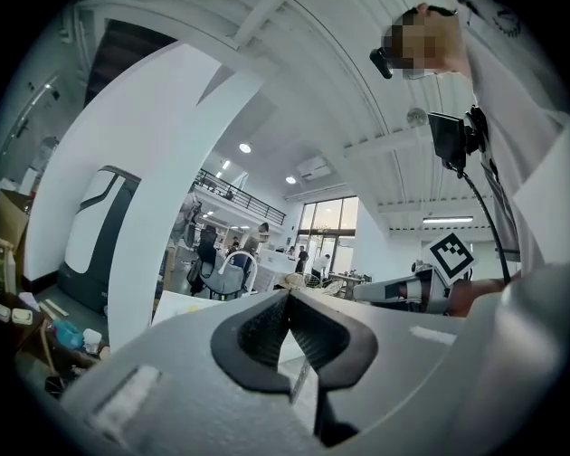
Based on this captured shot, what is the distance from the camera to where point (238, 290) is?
145.3 cm

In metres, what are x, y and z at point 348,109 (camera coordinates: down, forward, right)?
(-1.380, 1.184, 0.742)

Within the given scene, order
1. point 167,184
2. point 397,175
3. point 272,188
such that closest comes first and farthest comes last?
1. point 167,184
2. point 397,175
3. point 272,188

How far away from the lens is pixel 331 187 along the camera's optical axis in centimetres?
614.9

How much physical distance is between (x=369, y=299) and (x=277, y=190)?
27.268 ft

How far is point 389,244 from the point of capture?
4022mm

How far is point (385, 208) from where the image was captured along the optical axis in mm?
2791

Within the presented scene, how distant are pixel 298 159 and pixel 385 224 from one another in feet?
15.08

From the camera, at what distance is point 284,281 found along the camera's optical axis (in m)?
2.08

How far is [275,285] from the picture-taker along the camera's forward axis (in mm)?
1951

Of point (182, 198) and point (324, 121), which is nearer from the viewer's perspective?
point (182, 198)

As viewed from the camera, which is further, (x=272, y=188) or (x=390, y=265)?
(x=272, y=188)

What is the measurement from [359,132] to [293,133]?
13.108 ft

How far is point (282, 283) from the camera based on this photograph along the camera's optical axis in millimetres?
2062

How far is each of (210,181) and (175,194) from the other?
21.877 feet

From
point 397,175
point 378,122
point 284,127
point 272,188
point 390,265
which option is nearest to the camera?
point 378,122

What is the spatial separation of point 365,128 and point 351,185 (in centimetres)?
103.4

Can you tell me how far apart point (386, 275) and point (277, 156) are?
21.833 ft

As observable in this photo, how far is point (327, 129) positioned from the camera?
146.5 centimetres

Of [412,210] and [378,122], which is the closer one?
[378,122]

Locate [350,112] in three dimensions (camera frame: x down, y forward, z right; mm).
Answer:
(-1368, 1211, 774)

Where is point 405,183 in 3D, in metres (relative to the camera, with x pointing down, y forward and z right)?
(-0.811, 1.923, 2.218)

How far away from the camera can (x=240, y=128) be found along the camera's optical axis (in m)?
4.88
